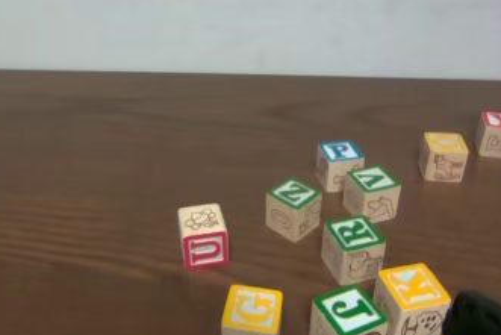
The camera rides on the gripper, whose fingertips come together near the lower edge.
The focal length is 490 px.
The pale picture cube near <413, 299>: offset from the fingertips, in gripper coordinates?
4.5 inches right, then 4.7 inches down, then 5.2 inches forward
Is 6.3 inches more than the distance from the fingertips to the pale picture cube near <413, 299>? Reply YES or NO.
NO
